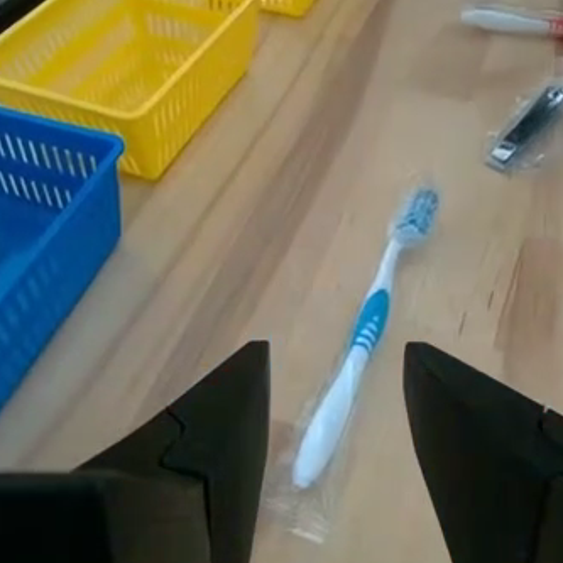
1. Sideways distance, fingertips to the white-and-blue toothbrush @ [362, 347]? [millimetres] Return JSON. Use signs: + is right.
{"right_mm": 20}
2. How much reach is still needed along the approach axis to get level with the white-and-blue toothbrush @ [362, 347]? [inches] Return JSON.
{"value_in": 4.5}
